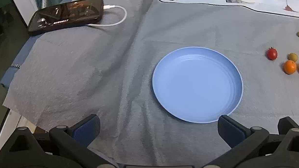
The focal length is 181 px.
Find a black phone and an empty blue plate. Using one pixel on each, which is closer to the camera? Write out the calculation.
Black phone: pixel (67, 15), depth ≈ 30.3 cm
Empty blue plate: pixel (196, 84), depth ≈ 39.4 cm
Comparison: 30.3 < 39.4
Closer: black phone
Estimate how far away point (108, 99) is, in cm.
33.4
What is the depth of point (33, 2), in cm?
76.5
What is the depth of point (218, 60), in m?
0.42
